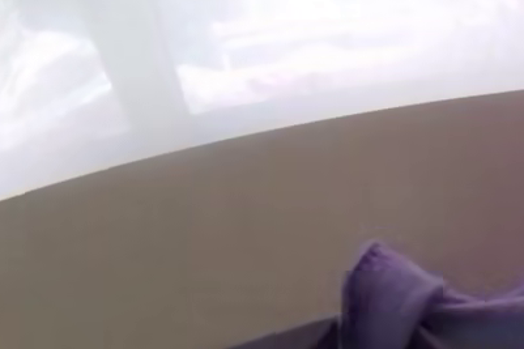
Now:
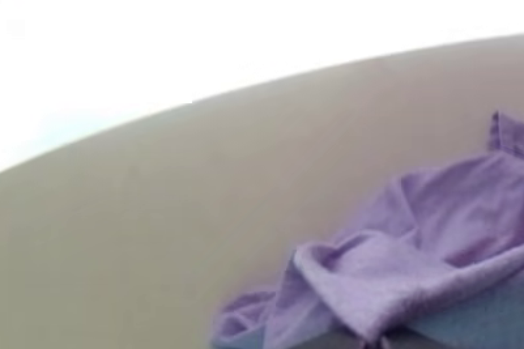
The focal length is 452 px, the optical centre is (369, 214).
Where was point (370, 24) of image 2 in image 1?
[523, 45]
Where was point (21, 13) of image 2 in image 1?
out of view
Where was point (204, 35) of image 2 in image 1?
[333, 38]
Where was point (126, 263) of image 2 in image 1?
[217, 342]
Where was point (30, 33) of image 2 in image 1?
[119, 13]
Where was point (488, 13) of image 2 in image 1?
out of view
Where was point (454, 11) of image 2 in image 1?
out of view
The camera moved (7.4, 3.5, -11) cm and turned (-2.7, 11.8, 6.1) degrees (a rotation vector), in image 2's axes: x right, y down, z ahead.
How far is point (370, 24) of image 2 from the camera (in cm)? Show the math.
Match in image 1: (523, 45)
Lens distortion: too large to triangulate
Estimated depth ≈ 77.5 cm
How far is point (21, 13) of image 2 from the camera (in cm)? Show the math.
Match in image 1: out of view, so can't triangulate
Estimated depth ≈ 43.4 cm
